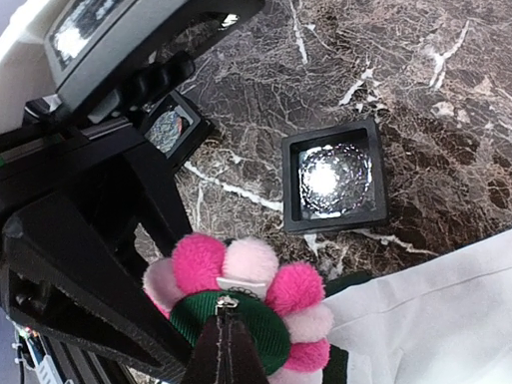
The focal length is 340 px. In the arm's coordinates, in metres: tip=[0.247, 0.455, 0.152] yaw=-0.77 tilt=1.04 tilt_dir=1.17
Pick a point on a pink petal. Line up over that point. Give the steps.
Pink petal: pixel (199, 253)
Going straight down, the gripper lands at: (337, 319)
Gap right in the image ~ -0.002 m
Gap up in the image ~ 0.022 m
Image right, in the arm's axes = (cos(yaw), sin(yaw)) = (cos(-0.77), sin(-0.77)) = (0.718, -0.696)
Image up, in the arm's axes = (-sin(yaw), cos(yaw)) = (0.696, 0.718)
Move = gap right * image right + gap up * image up = -0.002 * (0.718, -0.696) + 0.022 * (0.696, 0.718) = (0.014, 0.017) m
Target = tip + move = (0.247, 0.455) + (0.014, 0.017) = (0.261, 0.472) m
Distance to move = sqrt(0.014**2 + 0.017**2) = 0.022 m
Lined up before moving (within 0.02 m)? 0.022 >= 0.02, so no
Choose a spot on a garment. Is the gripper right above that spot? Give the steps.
Garment: pixel (460, 322)
Going straight down, the gripper lands at: (337, 319)
Gap right in the image ~ 0.078 m
Gap up in the image ~ -0.014 m
Image right, in the arm's axes = (cos(yaw), sin(yaw)) = (cos(-0.77), sin(-0.77)) = (0.718, -0.696)
Image up, in the arm's axes = (-sin(yaw), cos(yaw)) = (0.696, 0.718)
Move = gap right * image right + gap up * image up = 0.078 * (0.718, -0.696) + (-0.014) * (0.696, 0.718) = (0.046, -0.064) m
Target = tip + move = (0.247, 0.455) + (0.046, -0.064) = (0.293, 0.391) m
Distance to move = sqrt(0.046**2 + (-0.064)**2) = 0.079 m
Lined up (within 0.02 m)? 0.079 >= 0.02, so no
